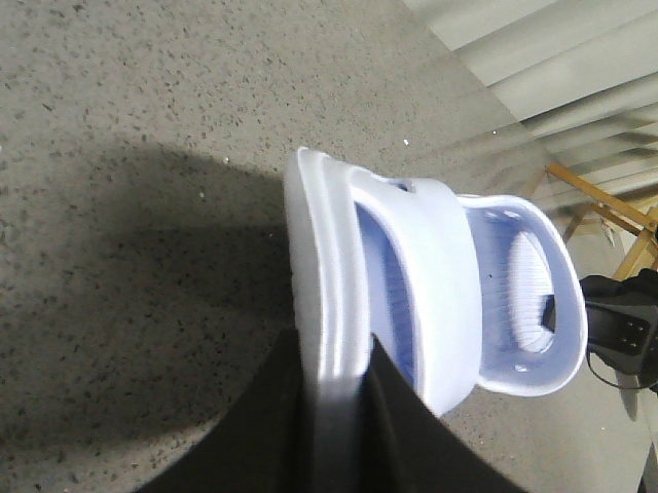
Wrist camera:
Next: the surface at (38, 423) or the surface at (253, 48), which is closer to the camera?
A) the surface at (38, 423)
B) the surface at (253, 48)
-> A
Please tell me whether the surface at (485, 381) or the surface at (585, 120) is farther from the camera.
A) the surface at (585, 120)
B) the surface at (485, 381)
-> A
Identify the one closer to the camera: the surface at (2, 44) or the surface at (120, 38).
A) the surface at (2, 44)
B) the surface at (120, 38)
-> A
